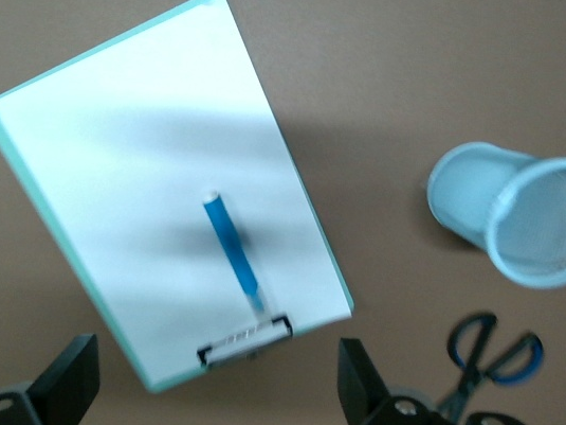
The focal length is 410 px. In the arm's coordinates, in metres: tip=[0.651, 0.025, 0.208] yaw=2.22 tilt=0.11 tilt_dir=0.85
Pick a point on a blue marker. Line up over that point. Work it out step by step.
Blue marker: at (215, 207)
Spot straight below the gripper: (229, 216)
Gap right in the picture ≈ -0.012 m
Gap up in the picture ≈ 0.009 m
Picture right, in the arm's axes = (cos(yaw), sin(yaw)) = (cos(2.22), sin(2.22)) = (-0.605, 0.797)
Picture up, in the arm's axes = (-sin(yaw), cos(yaw)) = (-0.797, -0.605)
Move = gap right × picture right + gap up × picture up = -0.012 × (-0.605, 0.797) + 0.009 × (-0.797, -0.605) = (0.000, -0.015) m
New position = tip + move = (0.651, 0.025) + (0.000, -0.015) = (0.651, 0.010) m
Distance to move = √(0.000² + (-0.015)²) = 0.015 m
Lined up before the move (within 0.02 m)? 0.015 < 0.02, so yes
